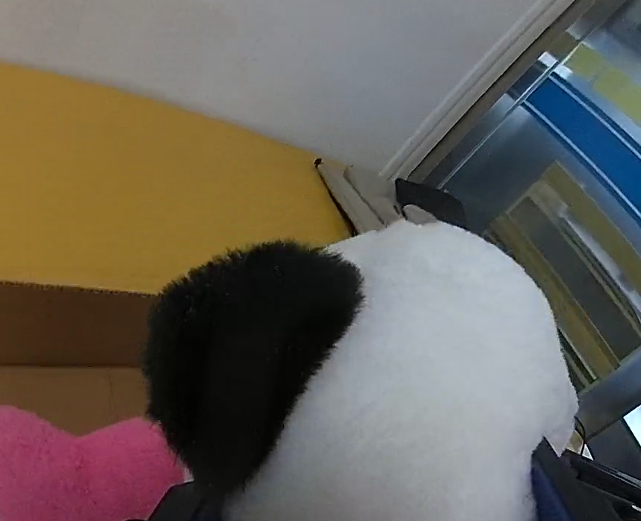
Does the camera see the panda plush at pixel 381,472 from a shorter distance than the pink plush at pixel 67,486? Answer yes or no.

Yes.

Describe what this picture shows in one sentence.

A tilted close-up shows a fluffy white plush with a black ear in front of a pink fuzzy item, a cardboard box and a yellow surface, with a pale wall and a metal-framed window or glass panel behind.

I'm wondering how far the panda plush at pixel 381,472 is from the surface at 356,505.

0.8 centimeters.

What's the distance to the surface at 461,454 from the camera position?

8.4 centimeters.

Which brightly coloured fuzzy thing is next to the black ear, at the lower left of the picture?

A pink plush item is next to the black ear.

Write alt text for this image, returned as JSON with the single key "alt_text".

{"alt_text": "Close-up of a black and white plush toy beside a pink fuzzy item, with a yellow surface and a pale wall behind"}

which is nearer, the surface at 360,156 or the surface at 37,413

The surface at 37,413.

